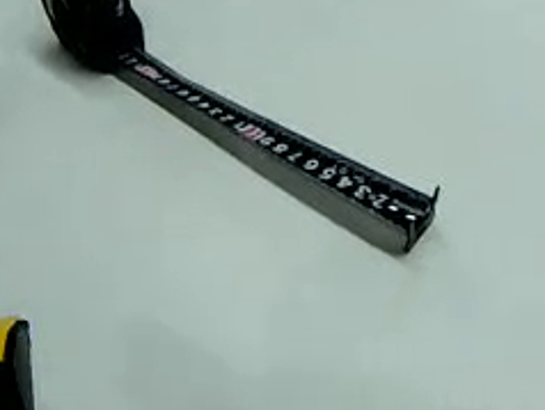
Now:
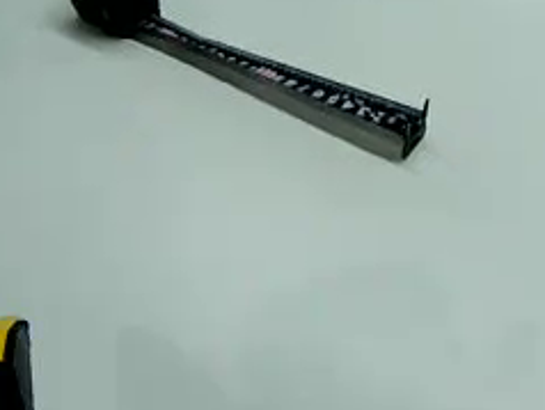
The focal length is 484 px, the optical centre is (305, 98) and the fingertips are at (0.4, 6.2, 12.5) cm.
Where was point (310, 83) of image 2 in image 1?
[302, 150]
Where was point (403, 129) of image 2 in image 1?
[407, 221]
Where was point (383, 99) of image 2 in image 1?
[387, 179]
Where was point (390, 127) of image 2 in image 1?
[392, 216]
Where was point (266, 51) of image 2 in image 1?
[257, 99]
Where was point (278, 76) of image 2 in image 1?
[267, 138]
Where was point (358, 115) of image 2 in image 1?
[355, 197]
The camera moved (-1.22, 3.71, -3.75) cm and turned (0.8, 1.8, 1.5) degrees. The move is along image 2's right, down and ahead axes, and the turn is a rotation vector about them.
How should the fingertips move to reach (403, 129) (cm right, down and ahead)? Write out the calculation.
Same point in image 1: (407, 221)
Lens distortion: small
Without the rotation = (407, 221) rotated by (-0.8, -1.8, -1.5) degrees = (395, 225)
Shift in y = 225 − 129 = 96 px
Pixels from centre = 225 − 98 = 127 px
Depth = (focal length × move down − pixels from centre × move ahead) ÷ shift = (484 × 3.71 − 127 × (-3.75)) ÷ 96 = (1795.64 − (-476.25)) ÷ 96 = 2271.89 ÷ 96 = 23.7 cm
Right of the camera = (x − centre x) × depth ÷ focal length = (403 − 305) × 23.7 ÷ 484 = 4.8 cm
Down from the camera = (y − centre y) × depth ÷ focal length = (129 − 98) × 23.7 ÷ 484 = 1.5 cm
From the fingertips = (right, down, depth) − fingertips = (4.8, 1.5, 23.7) − (0.4, 6.2, 12.5) = (4.4, -4.7, 11.2) cm
Is that point where the fingertips would close? no
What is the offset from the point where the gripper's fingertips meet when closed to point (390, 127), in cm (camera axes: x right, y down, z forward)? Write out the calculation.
Same point in image 1: (392, 216)
Lens distortion: small
Without the rotation = (392, 216) rotated by (-0.8, -1.8, -1.5) degrees = (380, 220)
Shift in y = 220 − 127 = 93 px
Pixels from centre = 220 − 98 = 122 px
Depth = (focal length × move down − pixels from centre × move ahead) ÷ shift = (484 × 3.71 − 122 × (-3.75)) ÷ 93 = (1795.64 − (-457.5)) ÷ 93 = 2253.14 ÷ 93 = 24.2 cm
Right of the camera = (x − centre x) × depth ÷ focal length = (390 − 305) × 24.2 ÷ 484 = 4.2 cm
Down from the camera = (y − centre y) × depth ÷ focal length = (127 − 98) × 24.2 ÷ 484 = 1.4 cm
From the fingertips = (right, down, depth) − fingertips = (4.2, 1.4, 24.2) − (0.4, 6.2, 12.5) = (3.8, -4.8, 11.7) cm
Is that point where the fingertips would close? no
